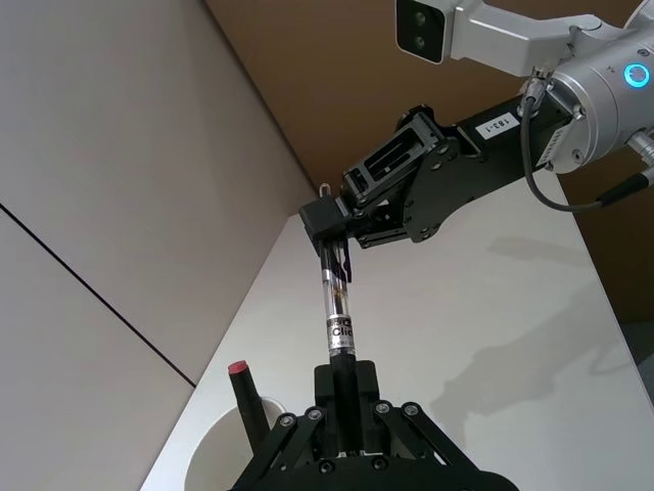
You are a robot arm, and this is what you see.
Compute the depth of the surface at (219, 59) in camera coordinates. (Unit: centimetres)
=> 74 centimetres.
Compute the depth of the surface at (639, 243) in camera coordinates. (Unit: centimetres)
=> 79 centimetres.
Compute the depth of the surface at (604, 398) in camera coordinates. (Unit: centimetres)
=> 32 centimetres.
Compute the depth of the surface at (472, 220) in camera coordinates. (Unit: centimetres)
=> 60 centimetres.
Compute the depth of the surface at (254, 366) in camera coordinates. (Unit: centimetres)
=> 52 centimetres.
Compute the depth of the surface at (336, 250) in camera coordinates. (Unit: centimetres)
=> 19 centimetres.
